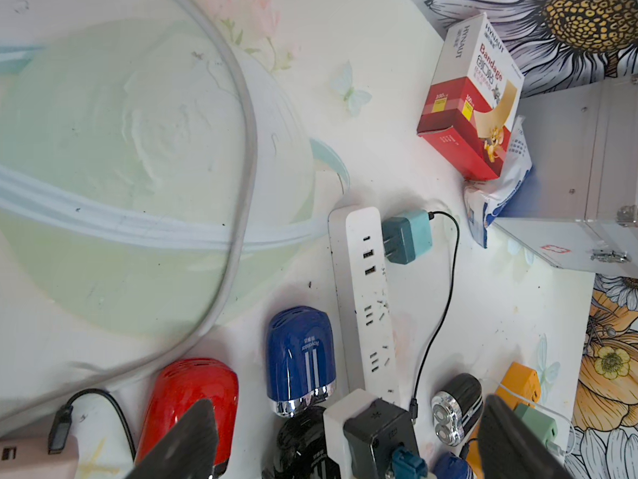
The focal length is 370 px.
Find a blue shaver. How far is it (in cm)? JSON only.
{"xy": [300, 338], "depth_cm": 26.7}
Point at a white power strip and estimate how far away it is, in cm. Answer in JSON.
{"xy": [354, 222], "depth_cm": 30.5}
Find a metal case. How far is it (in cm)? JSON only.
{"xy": [588, 211], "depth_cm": 37.9}
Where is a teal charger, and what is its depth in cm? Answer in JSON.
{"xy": [404, 229], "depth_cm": 34.4}
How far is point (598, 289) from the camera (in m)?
0.79
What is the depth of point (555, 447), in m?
0.44
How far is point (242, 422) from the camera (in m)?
0.27
